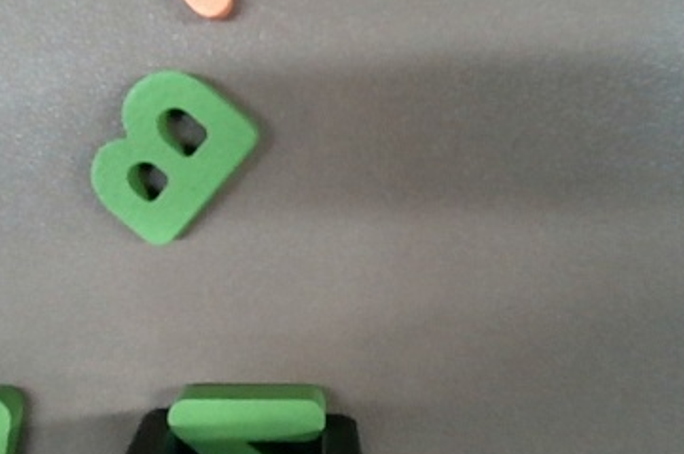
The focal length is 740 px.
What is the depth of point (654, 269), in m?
0.153
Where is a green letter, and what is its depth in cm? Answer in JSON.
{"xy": [156, 214], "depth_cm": 14.7}
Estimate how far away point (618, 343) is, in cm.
15.5
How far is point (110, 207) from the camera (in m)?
0.147
